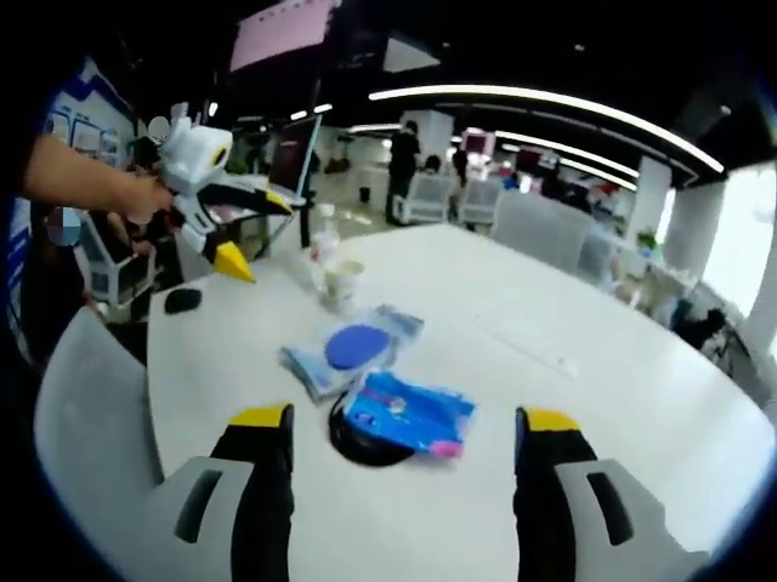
Query: Tell me how wide the cup is. Reply in plain English.
Result: Edge to edge, the cup spans 5.9 cm.
Query: The cup and the blue plastic pack at <417, 417>: which is further from the camera? Reply in plain English.
Result: When the cup and the blue plastic pack at <417, 417> are compared by camera distance, the farther is the cup.
Query: Actual length of the cup, please. Reply in plain English.
Result: Along its longest axis, the cup measures 9.5 cm.
